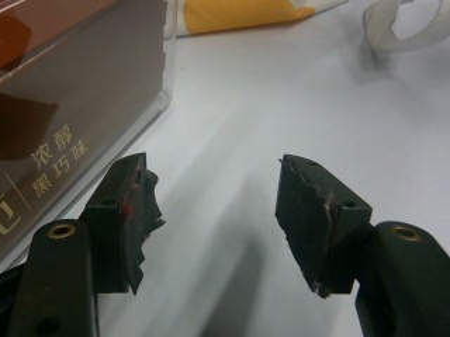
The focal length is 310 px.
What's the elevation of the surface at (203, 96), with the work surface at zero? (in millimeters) 0
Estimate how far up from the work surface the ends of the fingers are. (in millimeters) 20
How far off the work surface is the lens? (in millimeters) 112
